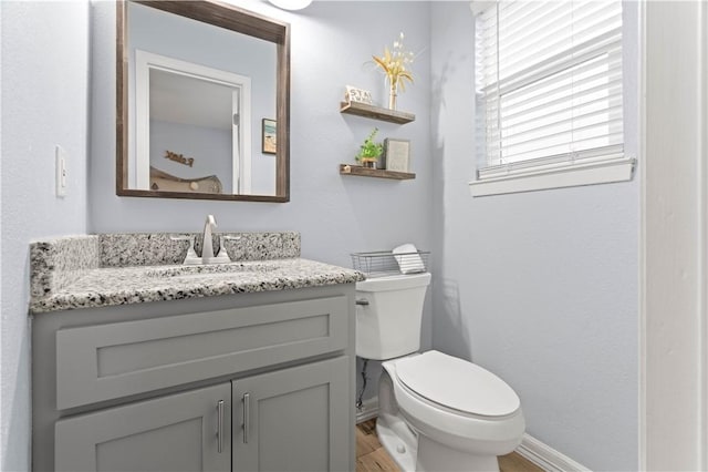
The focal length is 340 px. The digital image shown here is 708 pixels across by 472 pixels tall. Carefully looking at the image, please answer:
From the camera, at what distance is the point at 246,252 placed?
4.63 feet

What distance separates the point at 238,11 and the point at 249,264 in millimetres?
1037

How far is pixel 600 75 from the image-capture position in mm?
1263

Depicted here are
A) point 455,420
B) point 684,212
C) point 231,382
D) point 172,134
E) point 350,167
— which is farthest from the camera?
point 350,167

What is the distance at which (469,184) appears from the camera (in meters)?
1.75

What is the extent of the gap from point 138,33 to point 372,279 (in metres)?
1.31

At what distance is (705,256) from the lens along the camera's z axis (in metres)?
0.26

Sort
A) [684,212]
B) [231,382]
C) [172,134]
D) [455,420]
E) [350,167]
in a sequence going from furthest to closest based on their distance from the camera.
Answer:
[350,167], [172,134], [455,420], [231,382], [684,212]

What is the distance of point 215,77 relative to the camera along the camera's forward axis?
4.59 ft

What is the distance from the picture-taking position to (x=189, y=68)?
1.35m

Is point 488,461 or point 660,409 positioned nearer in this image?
point 660,409

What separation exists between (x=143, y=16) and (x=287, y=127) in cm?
64

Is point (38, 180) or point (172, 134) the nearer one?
point (38, 180)

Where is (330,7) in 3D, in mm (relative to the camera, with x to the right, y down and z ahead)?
(-115, -1105, 1645)

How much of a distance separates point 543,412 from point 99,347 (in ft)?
5.27

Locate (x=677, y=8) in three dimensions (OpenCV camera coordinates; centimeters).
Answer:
(26, -18, 28)

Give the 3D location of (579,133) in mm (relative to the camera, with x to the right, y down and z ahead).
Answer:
(886, -403, 1338)

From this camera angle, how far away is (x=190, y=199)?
1.34 meters

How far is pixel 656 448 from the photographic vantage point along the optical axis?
0.29 metres

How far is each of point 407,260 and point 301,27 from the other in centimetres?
121

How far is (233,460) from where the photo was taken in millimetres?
865

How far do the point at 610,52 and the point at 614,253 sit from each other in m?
0.73
